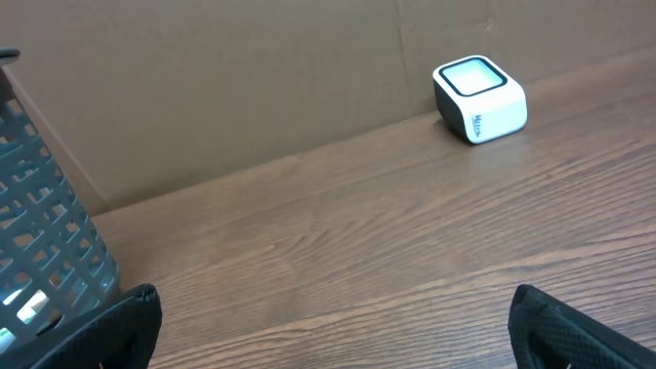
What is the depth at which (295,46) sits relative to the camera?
557 mm

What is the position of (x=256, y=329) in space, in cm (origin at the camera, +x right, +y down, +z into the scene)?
(-6.7, 13.4, 30.8)

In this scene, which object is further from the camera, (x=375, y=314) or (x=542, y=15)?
(x=542, y=15)

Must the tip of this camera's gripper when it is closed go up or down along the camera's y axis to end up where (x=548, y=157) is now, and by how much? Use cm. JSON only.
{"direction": "up", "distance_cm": 6.7}

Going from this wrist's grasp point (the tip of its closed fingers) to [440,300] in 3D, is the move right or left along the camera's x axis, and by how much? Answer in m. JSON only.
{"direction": "right", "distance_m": 0.093}

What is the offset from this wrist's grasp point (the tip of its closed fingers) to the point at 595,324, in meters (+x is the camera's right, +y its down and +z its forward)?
(0.056, -0.005, -0.027)

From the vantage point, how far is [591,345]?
6.3cm

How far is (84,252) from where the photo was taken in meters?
0.329

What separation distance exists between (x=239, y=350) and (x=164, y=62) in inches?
19.34

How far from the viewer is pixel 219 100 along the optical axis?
1.968 ft

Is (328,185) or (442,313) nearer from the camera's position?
(442,313)

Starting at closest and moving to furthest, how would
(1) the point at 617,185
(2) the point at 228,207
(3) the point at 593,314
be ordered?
(3) the point at 593,314 < (1) the point at 617,185 < (2) the point at 228,207

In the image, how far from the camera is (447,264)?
306 millimetres

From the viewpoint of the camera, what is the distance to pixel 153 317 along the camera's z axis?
0.273 feet

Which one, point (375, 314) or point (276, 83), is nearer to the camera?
point (375, 314)

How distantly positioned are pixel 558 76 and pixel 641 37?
0.149m

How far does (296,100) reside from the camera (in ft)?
1.978

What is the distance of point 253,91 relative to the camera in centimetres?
59.3

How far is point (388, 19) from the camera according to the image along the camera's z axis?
54.0 centimetres

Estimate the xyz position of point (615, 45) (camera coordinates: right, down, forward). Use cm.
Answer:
(49.8, -24.3, 57.3)

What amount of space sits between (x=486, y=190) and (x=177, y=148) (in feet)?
1.797

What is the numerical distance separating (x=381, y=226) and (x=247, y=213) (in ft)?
0.704

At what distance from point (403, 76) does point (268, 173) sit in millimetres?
294

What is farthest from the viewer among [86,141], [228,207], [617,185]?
[86,141]

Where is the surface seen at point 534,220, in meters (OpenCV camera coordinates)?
(0.199, 0.034, 0.320)

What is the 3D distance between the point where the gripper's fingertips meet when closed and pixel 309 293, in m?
0.242

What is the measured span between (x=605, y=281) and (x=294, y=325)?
0.251m
